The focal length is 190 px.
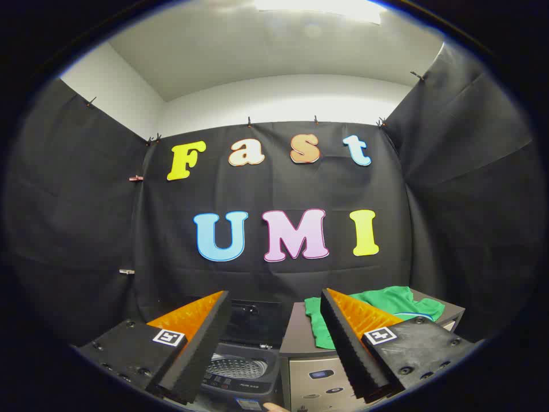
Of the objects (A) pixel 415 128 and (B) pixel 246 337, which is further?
(A) pixel 415 128

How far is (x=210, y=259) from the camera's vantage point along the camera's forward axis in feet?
3.10

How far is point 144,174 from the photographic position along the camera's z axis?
115.5 cm

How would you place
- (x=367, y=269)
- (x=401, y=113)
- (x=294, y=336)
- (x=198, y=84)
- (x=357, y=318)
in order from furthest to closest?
(x=198, y=84), (x=401, y=113), (x=367, y=269), (x=294, y=336), (x=357, y=318)

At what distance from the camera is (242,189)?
3.596 feet

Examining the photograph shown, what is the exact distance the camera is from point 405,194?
3.424 feet

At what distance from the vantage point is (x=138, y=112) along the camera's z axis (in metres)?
1.45

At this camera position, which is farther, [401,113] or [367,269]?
[401,113]

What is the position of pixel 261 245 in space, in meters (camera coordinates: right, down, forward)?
(-0.072, 0.239, 0.976)

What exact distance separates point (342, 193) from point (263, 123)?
0.82m

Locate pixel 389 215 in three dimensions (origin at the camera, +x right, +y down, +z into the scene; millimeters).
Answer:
(706, 59, 1000)

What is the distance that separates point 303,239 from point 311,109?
1.39m

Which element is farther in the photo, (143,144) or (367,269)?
(143,144)

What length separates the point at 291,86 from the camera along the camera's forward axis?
1.73m

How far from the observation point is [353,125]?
129.4 centimetres

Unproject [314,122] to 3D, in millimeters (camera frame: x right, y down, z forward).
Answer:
(303, -744, 1299)

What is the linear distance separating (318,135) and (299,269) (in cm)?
103.9

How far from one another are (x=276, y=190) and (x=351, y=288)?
0.77m

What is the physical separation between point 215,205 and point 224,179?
20.0cm

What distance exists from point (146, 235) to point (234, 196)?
2.136ft

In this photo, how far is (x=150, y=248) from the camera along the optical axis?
0.96 meters

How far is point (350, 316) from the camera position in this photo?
9.3cm

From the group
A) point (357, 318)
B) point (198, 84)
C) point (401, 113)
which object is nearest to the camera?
point (357, 318)
